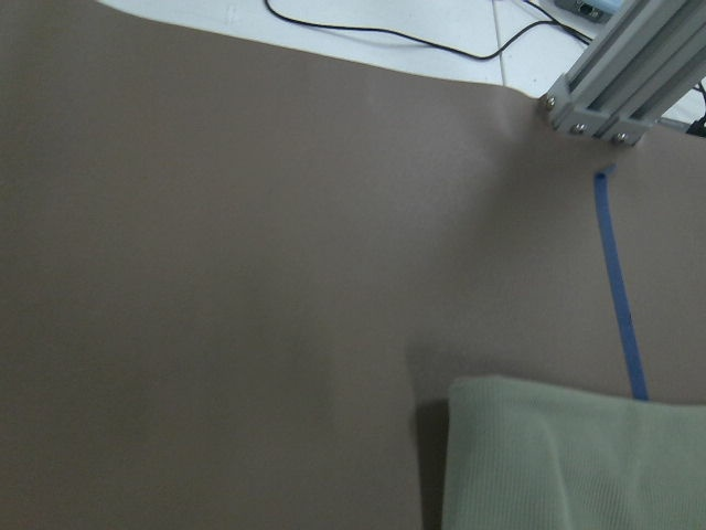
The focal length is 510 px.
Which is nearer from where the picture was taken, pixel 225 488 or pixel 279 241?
pixel 225 488

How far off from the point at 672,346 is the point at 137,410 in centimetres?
29.3

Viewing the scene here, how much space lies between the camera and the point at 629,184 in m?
0.35

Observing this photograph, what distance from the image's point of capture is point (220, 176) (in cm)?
27.8

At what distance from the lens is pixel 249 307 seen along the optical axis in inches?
9.86

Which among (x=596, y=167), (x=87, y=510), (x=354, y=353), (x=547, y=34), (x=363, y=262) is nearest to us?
(x=87, y=510)

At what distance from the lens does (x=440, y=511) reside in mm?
233

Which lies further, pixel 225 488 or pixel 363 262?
pixel 363 262

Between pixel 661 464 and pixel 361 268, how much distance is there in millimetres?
188

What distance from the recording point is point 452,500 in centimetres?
22.9

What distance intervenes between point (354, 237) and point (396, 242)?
0.02 meters

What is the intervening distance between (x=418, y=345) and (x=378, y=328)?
0.02 meters

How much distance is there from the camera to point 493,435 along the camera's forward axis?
229 mm

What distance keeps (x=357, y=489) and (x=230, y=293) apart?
0.357 feet

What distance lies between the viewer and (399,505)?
0.752ft

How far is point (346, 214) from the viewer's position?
0.29m

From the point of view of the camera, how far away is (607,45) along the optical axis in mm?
306

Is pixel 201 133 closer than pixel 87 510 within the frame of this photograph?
No

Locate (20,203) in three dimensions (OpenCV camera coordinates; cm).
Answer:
(-16.0, -3.1, 24.5)

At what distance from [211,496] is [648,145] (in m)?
0.37

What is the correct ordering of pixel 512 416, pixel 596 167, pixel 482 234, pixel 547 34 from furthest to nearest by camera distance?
pixel 547 34 → pixel 596 167 → pixel 482 234 → pixel 512 416

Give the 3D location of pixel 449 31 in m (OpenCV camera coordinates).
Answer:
(0.102, -0.251, 0.544)

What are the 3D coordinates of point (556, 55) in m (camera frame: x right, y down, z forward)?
(0.225, -0.236, 0.569)
